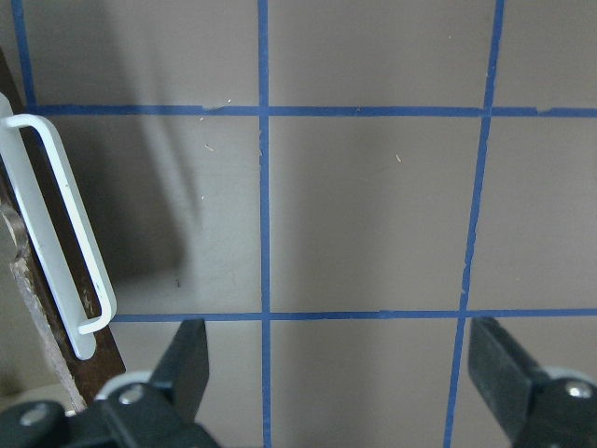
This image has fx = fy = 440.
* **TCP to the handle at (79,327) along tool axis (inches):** 6
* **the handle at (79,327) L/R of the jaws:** left
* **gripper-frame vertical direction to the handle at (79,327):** down
